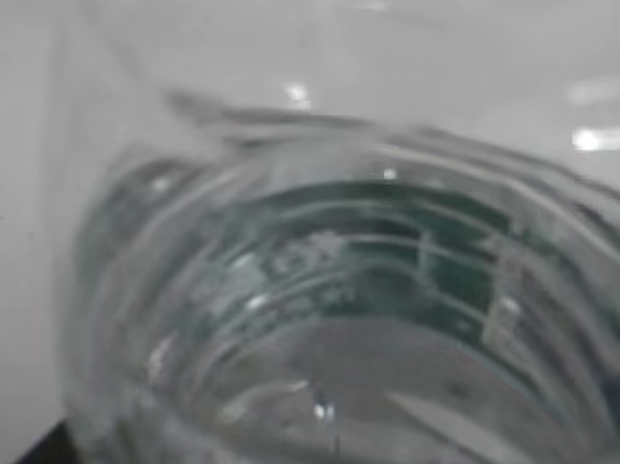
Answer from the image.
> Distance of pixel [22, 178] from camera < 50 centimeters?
yes
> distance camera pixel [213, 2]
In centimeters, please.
In camera coordinates, pixel [213, 2] has a depth of 28.9 centimeters.
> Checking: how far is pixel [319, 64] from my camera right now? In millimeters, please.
Pixel [319, 64] has a depth from the camera of 274 millimeters.
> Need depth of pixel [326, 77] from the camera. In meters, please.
The distance between the lens and pixel [326, 77] is 0.271 meters.
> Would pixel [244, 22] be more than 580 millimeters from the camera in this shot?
no
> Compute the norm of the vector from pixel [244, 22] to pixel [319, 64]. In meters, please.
The distance of pixel [244, 22] from pixel [319, 64] is about 0.030 meters.
